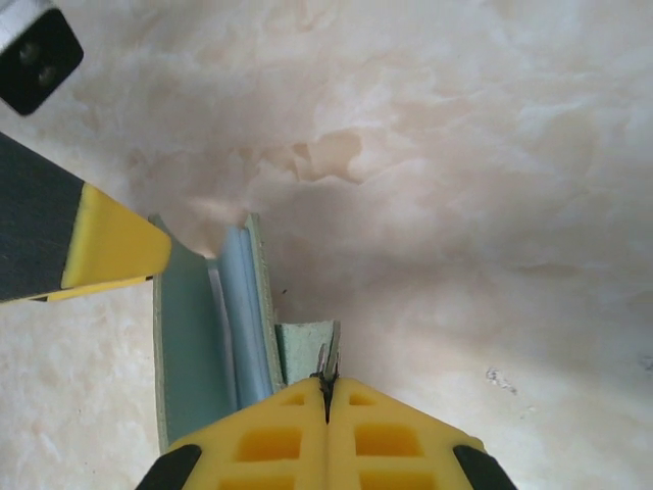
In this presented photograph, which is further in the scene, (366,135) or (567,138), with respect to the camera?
(366,135)

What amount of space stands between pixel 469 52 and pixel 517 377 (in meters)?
0.140

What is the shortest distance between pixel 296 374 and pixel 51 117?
327 millimetres

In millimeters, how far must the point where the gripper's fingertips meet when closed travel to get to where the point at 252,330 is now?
70

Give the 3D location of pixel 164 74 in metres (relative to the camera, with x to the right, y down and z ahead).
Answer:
(-0.109, -0.118, 0.268)

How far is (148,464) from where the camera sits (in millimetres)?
233

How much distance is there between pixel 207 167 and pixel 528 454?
215 millimetres

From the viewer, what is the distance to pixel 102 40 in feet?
1.003

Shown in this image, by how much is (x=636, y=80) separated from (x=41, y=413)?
39.2 cm

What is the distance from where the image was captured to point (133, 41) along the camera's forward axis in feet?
0.947

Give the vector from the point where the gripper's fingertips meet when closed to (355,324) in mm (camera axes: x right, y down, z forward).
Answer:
(13, -1, 94)

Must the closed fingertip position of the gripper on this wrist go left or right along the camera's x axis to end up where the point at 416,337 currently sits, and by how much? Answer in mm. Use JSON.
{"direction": "right", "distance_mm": 38}

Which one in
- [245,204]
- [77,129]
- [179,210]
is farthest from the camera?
[77,129]

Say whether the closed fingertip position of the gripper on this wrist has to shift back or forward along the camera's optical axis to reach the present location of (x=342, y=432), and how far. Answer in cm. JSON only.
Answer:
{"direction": "back", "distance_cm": 2.6}

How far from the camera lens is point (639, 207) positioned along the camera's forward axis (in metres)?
0.144

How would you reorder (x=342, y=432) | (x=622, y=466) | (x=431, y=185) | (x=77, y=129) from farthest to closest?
(x=77, y=129), (x=431, y=185), (x=622, y=466), (x=342, y=432)

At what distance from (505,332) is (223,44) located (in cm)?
22.7

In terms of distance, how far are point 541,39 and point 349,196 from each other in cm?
10.5

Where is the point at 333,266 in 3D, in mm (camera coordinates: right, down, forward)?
(3, 9, 196)

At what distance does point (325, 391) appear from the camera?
83 millimetres

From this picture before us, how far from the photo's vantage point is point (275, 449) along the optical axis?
7.2 cm

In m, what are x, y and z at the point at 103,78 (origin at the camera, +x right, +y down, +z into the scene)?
(-0.168, -0.129, 0.299)

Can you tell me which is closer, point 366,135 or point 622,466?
point 622,466

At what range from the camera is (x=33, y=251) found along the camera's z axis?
125 mm

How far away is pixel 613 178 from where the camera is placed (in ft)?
0.488

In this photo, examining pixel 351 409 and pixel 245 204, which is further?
pixel 245 204

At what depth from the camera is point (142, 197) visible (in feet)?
0.864
